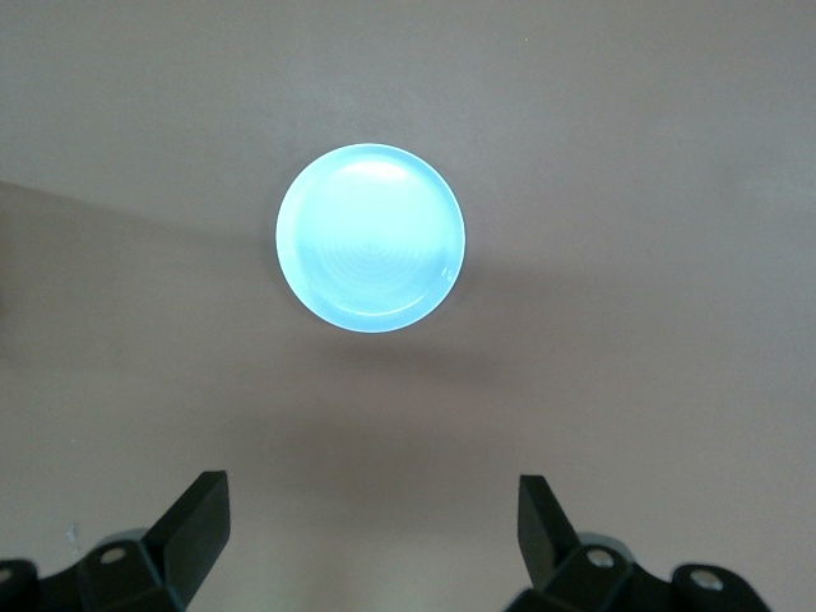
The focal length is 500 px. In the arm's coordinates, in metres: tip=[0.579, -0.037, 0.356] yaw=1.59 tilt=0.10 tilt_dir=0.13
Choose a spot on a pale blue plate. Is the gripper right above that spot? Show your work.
Pale blue plate: at (370, 236)
Going straight down, the gripper lands at: (393, 292)
Offset right in the image ≈ -0.022 m
Offset up in the image ≈ 0.058 m
Image right, in the arm's axes = (cos(yaw), sin(yaw)) = (cos(1.59), sin(1.59)) = (-0.019, 1.000)
Image up, in the arm's axes = (-sin(yaw), cos(yaw)) = (-1.000, -0.019)
Move = offset right · image right + offset up · image up = -0.022 · (-0.019, 1.000) + 0.058 · (-1.000, -0.019) = (-0.058, -0.023) m
Target = tip + move = (0.579, -0.037) + (-0.058, -0.023) = (0.521, -0.060) m
Length of the move = √((-0.058)² + (-0.023)²) = 0.062 m
Lined up (within 0.02 m)? 0.062 ≥ 0.02, so no
